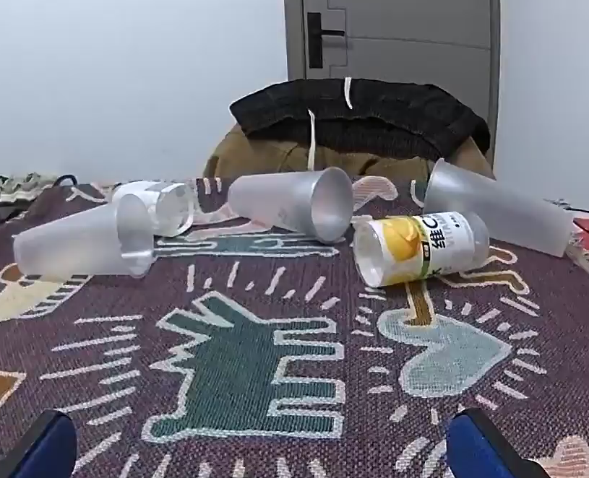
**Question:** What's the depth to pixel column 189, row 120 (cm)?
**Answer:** 184.0

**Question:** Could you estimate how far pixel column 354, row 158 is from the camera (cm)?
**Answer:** 82.3

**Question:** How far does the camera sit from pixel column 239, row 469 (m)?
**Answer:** 0.226

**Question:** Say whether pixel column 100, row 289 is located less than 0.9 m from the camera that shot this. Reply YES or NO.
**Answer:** YES

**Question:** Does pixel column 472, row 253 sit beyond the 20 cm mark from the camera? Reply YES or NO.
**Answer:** YES

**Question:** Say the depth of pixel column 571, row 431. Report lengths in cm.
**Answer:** 23.0

